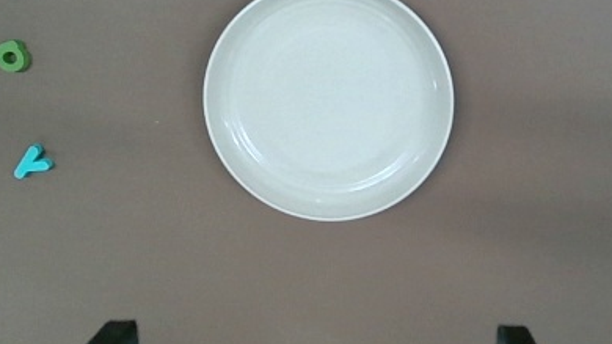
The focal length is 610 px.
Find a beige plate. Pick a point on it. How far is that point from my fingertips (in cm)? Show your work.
Where the fingertips would meet: at (323, 338), depth ≈ 16.4 cm
Beige plate: at (330, 96), depth ≈ 50.1 cm
Forward = object depth - fingertip depth = 50.1 - 16.4 = 33.7 cm
Right of the fingertips ≈ -1.6 cm
Down from the fingertips ≈ -7.7 cm
Straight-line distance = √(forward² + right² + down²) = √(33.7² + (-1.6)² + (-7.7)²) = 34.6 cm
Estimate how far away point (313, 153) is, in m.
0.515
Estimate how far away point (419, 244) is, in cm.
53.9
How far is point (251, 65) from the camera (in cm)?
49.2
